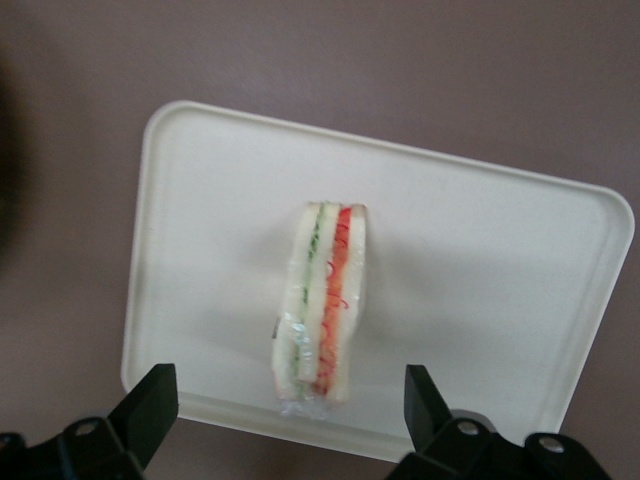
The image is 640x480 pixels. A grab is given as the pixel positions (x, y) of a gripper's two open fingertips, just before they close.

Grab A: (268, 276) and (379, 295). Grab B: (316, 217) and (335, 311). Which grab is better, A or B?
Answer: A

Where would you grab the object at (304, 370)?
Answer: [[269, 295], [372, 309]]

